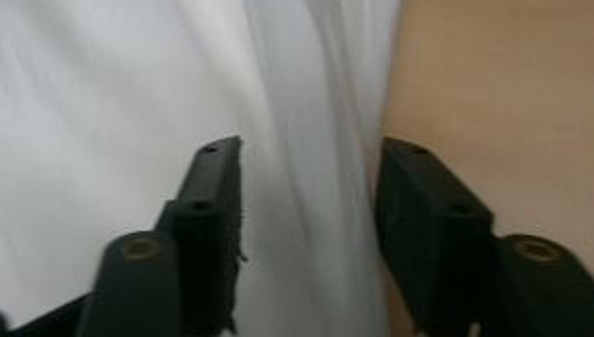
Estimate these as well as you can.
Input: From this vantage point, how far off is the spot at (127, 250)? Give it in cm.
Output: 6.9 cm.
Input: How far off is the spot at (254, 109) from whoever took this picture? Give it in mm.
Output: 144 mm.
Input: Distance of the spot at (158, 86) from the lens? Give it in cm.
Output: 16.6 cm.
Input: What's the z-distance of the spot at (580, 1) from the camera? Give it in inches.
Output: 6.1 in.
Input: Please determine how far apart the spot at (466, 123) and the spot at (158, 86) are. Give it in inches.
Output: 4.2 in.
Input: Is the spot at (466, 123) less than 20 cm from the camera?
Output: Yes.
